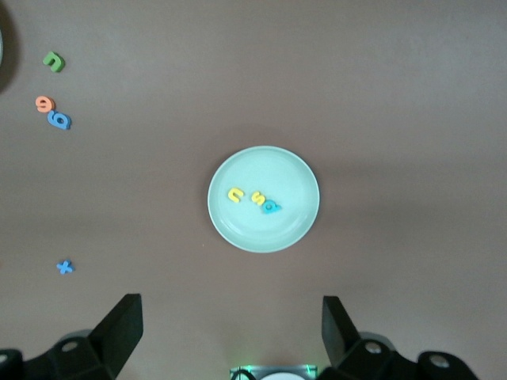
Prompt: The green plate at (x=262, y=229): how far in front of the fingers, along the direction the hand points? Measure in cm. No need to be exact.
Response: 41

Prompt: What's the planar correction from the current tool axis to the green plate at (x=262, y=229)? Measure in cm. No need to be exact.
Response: right by 3, then down by 6

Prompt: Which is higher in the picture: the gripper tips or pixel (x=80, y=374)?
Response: the gripper tips

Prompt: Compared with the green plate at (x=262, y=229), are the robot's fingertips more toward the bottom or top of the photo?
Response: bottom

